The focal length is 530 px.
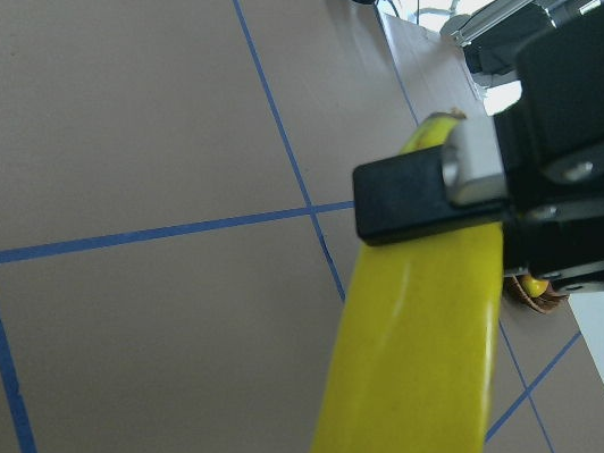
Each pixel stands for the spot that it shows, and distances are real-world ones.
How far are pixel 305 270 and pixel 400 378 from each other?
520mm

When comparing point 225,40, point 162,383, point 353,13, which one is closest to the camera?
point 162,383

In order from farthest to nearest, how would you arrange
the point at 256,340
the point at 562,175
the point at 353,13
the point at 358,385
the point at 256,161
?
the point at 353,13, the point at 256,161, the point at 256,340, the point at 358,385, the point at 562,175

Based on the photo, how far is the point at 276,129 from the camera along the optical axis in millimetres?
707

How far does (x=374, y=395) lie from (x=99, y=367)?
1.203 ft

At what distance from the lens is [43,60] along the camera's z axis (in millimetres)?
502

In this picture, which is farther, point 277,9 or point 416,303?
point 277,9

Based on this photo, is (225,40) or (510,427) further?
(510,427)

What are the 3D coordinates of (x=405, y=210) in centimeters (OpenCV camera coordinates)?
(2.6, -0.4, 13.3)

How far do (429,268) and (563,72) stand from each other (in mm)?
56

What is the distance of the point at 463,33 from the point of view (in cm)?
132.0

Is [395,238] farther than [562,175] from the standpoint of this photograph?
Yes

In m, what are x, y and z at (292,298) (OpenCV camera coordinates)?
(-0.011, 0.084, 0.616)

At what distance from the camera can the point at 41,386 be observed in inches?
15.79

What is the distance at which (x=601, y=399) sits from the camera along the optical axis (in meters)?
1.17

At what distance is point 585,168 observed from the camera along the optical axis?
10.3 centimetres

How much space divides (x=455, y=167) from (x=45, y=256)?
1.319ft

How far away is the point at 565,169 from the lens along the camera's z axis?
0.10m

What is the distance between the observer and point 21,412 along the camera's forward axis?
0.39 meters

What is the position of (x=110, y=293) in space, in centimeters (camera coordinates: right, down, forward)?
(-16.7, 5.8, 46.5)

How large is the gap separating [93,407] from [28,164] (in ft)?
0.69

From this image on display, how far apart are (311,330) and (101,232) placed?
0.866 ft

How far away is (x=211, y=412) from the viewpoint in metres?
0.49
